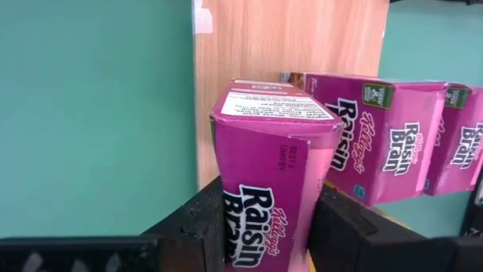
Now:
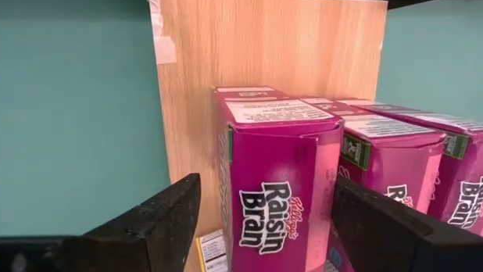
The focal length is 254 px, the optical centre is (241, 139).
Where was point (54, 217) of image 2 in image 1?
[79, 179]
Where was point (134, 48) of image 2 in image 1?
[168, 20]
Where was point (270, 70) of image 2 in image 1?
[291, 47]
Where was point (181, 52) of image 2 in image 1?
[217, 23]
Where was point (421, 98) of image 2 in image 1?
hidden
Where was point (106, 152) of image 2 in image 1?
[134, 117]
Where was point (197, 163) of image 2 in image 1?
hidden
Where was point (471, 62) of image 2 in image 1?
[453, 57]
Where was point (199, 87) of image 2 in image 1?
[230, 58]
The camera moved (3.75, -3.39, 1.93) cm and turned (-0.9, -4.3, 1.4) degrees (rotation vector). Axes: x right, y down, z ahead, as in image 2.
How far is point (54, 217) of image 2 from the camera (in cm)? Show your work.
Match in image 1: (79, 179)
Lens distortion: small
Corrected for the turn = (79, 179) rotated by (0.9, 4.3, -1.4) degrees = (106, 177)
Shift in x = 106 − 54 = 52 px
Pixels from centre = 106 − 241 = -135 px
Depth = (focal length × move right − pixels from centre × move ahead) / shift = (254 × 3.75 − (-135) × 1.93) / 52 = (952.5 − (-260.55)) / 52 = 1213.05 / 52 = 23.3 cm
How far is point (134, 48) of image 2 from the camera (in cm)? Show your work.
Match in image 1: (168, 20)
Lens distortion: small
Corrected for the turn = (168, 20) rotated by (0.9, 4.3, -1.4) degrees = (185, 19)
Shift in x = 185 − 134 = 51 px
Pixels from centre = 185 − 241 = -56 px
Depth = (focal length × move right − pixels from centre × move ahead) / shift = (254 × 3.75 − (-56) × 1.93) / 51 = (952.5 − (-108.08)) / 51 = 1060.58 / 51 = 20.8 cm
